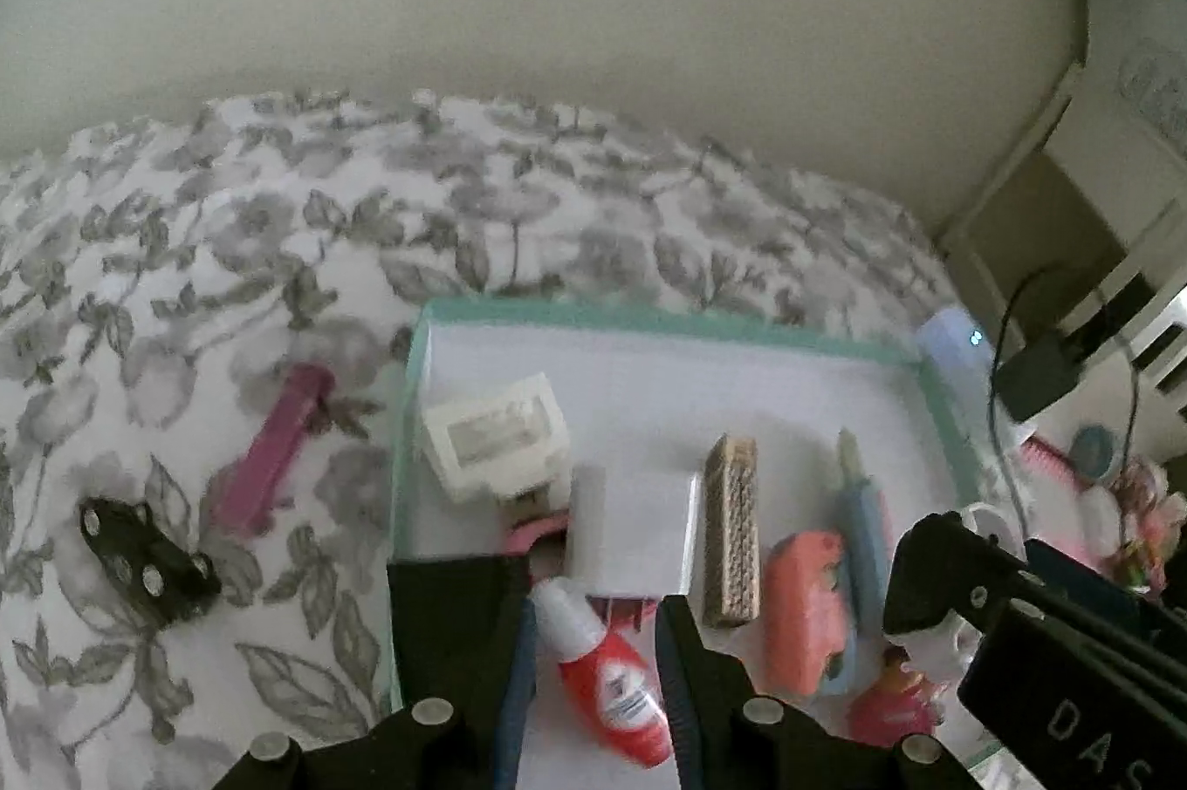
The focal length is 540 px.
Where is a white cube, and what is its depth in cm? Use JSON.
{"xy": [632, 531], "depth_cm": 17.2}
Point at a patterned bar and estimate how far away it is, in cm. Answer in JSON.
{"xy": [730, 531], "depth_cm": 20.8}
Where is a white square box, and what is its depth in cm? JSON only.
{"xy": [497, 434], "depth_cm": 19.7}
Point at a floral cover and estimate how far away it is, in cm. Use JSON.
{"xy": [154, 269], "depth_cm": 22.5}
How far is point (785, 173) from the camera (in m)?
0.401
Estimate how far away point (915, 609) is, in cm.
13.1
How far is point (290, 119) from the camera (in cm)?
30.5
